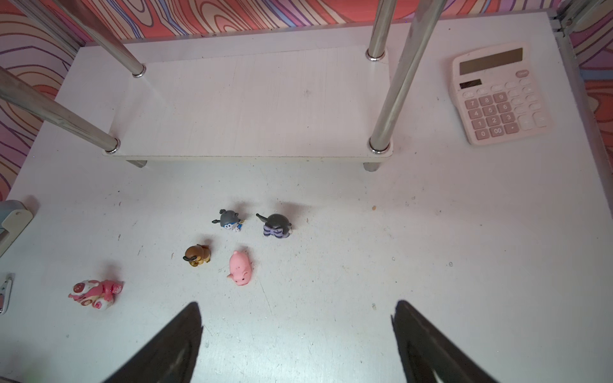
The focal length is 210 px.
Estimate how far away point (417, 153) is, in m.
0.372
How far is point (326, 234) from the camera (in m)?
0.355
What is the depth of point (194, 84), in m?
0.412
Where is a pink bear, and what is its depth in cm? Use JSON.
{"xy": [94, 293], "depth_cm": 34.1}
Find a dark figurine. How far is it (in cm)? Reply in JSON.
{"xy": [277, 226], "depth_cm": 31.8}
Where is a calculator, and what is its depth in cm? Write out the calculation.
Position in the image: (495, 92)
Edge pixels: (482, 48), (511, 140)
Size in the image = sqrt((511 - 482)^2 + (140 - 48)^2) = 96 px
True size ≈ 15.4 cm
Distance = focal length * true size / size in the image = 210 * 15.4 / 96 = 33.7 cm
